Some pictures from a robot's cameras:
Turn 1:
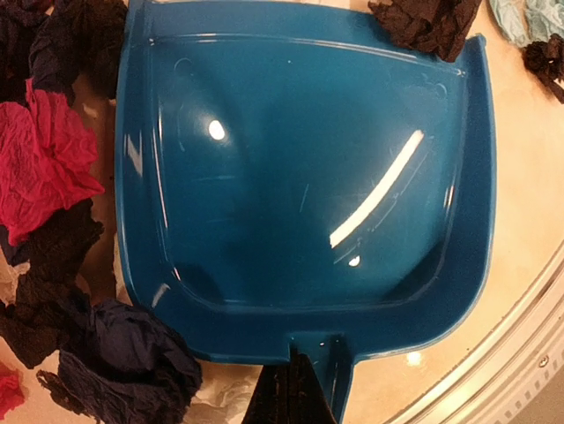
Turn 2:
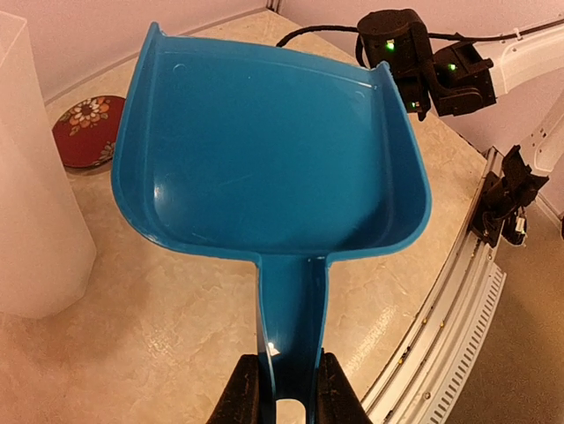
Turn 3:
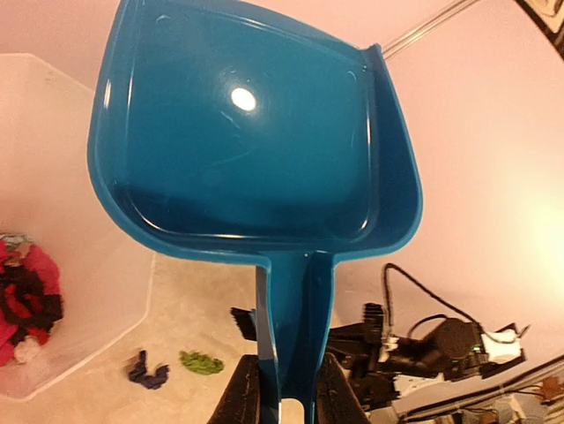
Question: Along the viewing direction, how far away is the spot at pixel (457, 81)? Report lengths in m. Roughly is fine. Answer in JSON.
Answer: {"answer_m": 0.69}

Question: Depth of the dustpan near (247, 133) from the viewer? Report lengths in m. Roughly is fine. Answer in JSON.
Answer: {"answer_m": 0.11}

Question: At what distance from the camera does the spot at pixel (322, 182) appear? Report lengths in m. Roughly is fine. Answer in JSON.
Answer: {"answer_m": 0.12}

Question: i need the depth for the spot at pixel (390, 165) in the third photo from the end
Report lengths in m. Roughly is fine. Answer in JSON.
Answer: {"answer_m": 0.10}

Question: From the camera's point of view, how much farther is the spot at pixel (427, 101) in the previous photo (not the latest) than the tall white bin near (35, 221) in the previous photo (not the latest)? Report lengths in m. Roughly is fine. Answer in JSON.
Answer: {"answer_m": 0.13}

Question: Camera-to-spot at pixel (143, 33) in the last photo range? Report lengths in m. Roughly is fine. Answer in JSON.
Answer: {"answer_m": 0.09}

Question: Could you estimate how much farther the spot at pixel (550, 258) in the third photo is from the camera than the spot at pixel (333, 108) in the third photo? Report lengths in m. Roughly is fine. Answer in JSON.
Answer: {"answer_m": 0.46}

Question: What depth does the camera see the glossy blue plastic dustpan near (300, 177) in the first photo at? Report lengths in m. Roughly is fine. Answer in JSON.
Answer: {"answer_m": 0.10}

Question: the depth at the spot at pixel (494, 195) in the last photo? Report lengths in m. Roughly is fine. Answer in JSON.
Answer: {"answer_m": 0.67}

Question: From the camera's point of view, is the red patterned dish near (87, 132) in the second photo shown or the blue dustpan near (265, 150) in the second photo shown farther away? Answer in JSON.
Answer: {"answer": "red patterned dish"}

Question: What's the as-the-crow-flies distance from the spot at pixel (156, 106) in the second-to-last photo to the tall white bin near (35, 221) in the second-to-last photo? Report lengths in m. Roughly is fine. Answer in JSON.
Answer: {"answer_m": 0.17}

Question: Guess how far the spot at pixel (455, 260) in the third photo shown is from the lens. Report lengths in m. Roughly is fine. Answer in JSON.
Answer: {"answer_m": 0.73}

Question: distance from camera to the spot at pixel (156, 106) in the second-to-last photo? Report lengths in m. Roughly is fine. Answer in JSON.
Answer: {"answer_m": 0.11}

